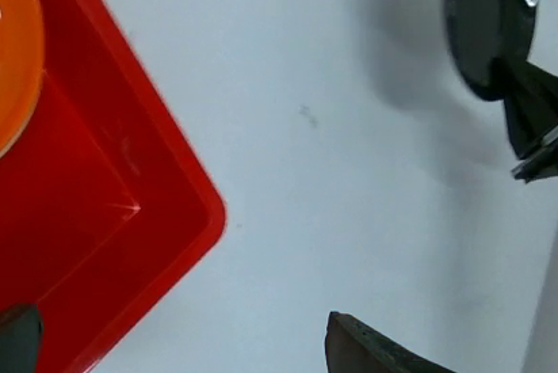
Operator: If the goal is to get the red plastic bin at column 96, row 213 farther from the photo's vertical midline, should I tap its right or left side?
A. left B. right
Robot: B. right
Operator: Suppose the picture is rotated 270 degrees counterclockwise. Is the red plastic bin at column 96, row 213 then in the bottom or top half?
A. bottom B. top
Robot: B. top
